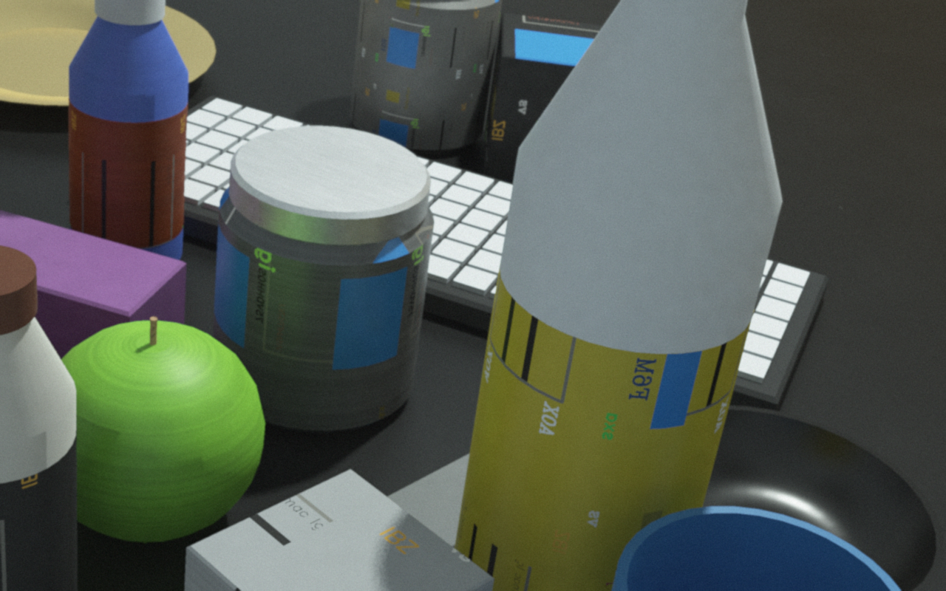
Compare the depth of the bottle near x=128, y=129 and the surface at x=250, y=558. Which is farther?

The bottle near x=128, y=129

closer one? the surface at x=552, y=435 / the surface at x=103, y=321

The surface at x=552, y=435

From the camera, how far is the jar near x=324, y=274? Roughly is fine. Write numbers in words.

Fifty-seven centimetres

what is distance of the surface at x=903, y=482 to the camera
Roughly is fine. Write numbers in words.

Fifty-nine centimetres

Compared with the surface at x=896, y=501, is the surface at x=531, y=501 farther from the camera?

No

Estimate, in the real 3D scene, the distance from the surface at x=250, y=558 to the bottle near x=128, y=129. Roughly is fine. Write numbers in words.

Thirty centimetres

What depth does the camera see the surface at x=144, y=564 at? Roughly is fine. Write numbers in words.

Fifty-three centimetres

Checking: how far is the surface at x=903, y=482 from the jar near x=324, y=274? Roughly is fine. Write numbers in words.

Twenty-four centimetres

